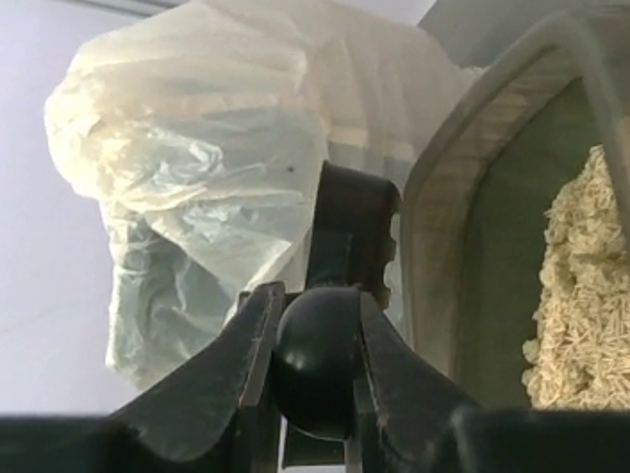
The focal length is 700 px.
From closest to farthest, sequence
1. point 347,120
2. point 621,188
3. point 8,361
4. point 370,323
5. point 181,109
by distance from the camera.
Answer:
point 370,323, point 621,188, point 181,109, point 347,120, point 8,361

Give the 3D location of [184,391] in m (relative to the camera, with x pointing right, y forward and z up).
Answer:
(-0.016, 0.089, -0.019)

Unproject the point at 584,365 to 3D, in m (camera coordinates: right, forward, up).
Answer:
(0.139, 0.361, -0.066)

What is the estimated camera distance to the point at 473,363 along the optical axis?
0.419 metres

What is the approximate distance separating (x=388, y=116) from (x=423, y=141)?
3.4 cm

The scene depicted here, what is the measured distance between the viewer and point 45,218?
910 millimetres

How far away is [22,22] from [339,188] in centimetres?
85.7

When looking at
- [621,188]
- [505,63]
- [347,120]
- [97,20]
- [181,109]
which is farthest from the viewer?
[97,20]

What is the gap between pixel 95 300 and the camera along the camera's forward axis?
0.912 m

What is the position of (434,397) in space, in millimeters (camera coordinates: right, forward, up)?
(15, 86, -20)

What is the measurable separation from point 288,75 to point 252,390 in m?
0.307

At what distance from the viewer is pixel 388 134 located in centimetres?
43.1

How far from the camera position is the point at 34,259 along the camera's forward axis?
0.899 meters

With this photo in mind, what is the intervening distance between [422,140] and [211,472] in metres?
0.413

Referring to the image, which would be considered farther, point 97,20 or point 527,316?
point 97,20

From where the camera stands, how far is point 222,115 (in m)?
0.345

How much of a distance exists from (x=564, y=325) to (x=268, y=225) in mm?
170

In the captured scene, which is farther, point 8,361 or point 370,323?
point 8,361

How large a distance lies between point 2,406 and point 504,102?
0.758m

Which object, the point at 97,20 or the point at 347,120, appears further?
the point at 97,20

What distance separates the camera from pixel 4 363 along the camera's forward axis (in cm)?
87.0

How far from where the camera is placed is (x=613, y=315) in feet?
1.139

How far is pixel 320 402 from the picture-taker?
0.107 metres
